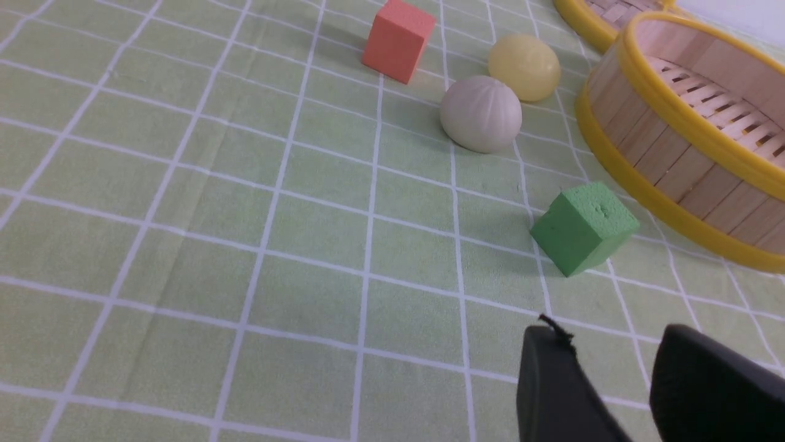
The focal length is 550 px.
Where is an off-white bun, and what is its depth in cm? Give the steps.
Location: (481, 105)
Edges: (444, 95), (518, 132)
Span in pixels = √((518 - 444)² + (132 - 95)²) = 83 px
Actual span ≈ 5.1 cm
Distance = focal length · actual span / span in pixels = 550 · 5.1 / 83 = 33.8 cm
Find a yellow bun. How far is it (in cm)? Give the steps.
Location: (524, 66)
Edges: (496, 41), (554, 90)
Span in pixels = √((554 - 496)² + (90 - 41)²) = 76 px
Actual span ≈ 5.6 cm
Distance = focal length · actual span / span in pixels = 550 · 5.6 / 76 = 40.5 cm
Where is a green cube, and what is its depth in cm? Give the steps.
Location: (587, 224)
Edges: (549, 257), (615, 196)
Span in pixels = √((615 - 549)² + (257 - 196)²) = 90 px
Actual span ≈ 4.8 cm
Distance = focal length · actual span / span in pixels = 550 · 4.8 / 90 = 29.3 cm
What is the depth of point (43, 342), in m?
0.188
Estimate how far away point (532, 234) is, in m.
0.311
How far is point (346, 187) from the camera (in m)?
0.287
